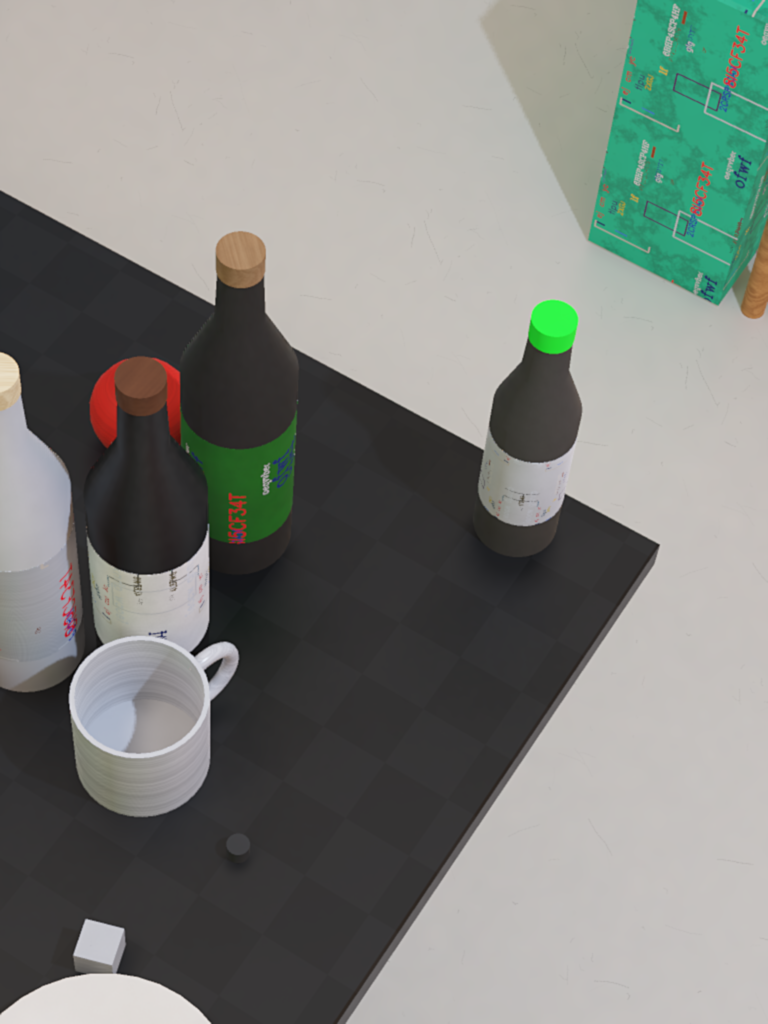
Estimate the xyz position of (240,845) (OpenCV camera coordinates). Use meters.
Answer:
(-0.092, 0.213, 1.446)

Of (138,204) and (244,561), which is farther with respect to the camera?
(138,204)

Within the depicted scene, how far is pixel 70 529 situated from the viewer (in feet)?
4.606

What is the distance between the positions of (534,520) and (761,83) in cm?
92.8

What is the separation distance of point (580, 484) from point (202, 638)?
1.020m

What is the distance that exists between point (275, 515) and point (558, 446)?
0.198 metres

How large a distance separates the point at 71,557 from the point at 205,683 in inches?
4.57

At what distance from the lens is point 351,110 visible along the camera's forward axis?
108.11 inches

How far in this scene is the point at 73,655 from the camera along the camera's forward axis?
151.0 cm

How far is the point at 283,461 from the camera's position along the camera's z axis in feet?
4.881

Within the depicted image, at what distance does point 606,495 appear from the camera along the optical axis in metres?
2.451

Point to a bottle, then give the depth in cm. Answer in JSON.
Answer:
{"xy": [147, 522], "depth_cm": 135.6}

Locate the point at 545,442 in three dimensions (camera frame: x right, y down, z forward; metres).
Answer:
(0.106, -0.046, 1.483)

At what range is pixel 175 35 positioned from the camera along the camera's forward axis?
279.9 cm

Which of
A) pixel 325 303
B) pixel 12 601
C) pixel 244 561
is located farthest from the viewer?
pixel 325 303

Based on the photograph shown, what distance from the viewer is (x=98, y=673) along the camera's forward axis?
57.42 inches

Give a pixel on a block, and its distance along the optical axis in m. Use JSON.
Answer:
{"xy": [99, 948], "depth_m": 1.389}

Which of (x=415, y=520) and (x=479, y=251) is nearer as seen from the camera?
(x=415, y=520)

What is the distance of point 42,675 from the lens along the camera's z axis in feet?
4.920
